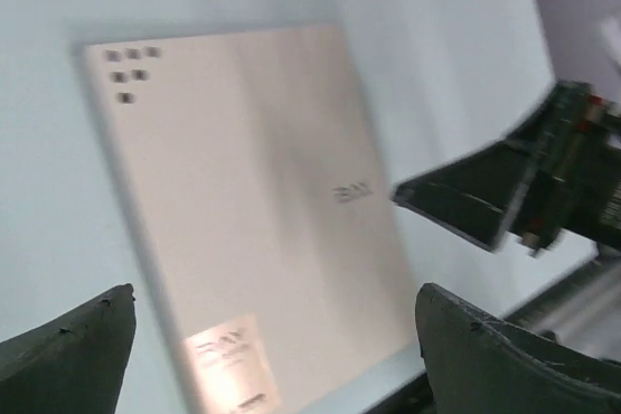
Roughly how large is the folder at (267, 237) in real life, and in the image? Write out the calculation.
Actual size ≈ 31.8 cm
Opposite edges: (209, 35), (315, 400)
Apparent size = √((315 - 209)² + (400 - 35)²) = 380 px
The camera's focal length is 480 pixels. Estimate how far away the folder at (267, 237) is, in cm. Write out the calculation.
Depth = focal length × actual size / apparent size = 480 × 31.8 / 380 = 40.2 cm
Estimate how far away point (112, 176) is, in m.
0.346
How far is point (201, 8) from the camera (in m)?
0.387
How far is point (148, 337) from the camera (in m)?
0.354
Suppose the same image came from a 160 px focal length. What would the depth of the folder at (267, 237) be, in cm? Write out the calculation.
Depth = focal length × actual size / apparent size = 160 × 31.8 / 380 = 13.4 cm
